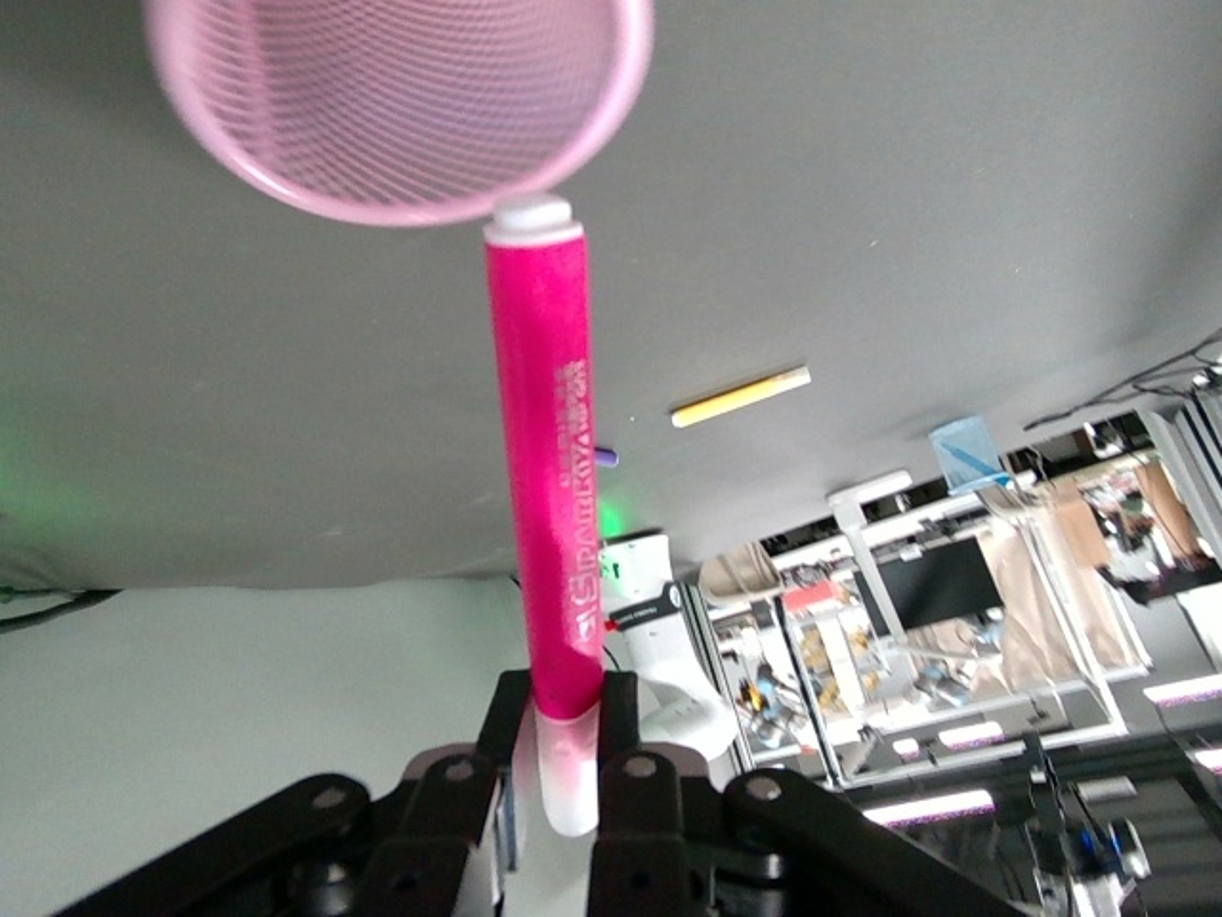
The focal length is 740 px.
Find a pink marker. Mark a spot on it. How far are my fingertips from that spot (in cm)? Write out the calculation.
Where the fingertips would meet: at (570, 746), depth ~ 16.4 cm
Pink marker: at (547, 478), depth ~ 12.6 cm
Forward = object depth - fingertip depth = 12.6 - 16.4 = -3.8 cm
Right of the fingertips ~ -0.2 cm
Down from the fingertips ~ -6.0 cm
Straight-line distance = sqrt(forward**2 + right**2 + down**2) = sqrt((-3.8)**2 + (-0.2)**2 + (-6.0)**2) = 7.1 cm
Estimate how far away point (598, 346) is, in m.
0.50
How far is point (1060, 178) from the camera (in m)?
0.46
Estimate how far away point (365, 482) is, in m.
0.62
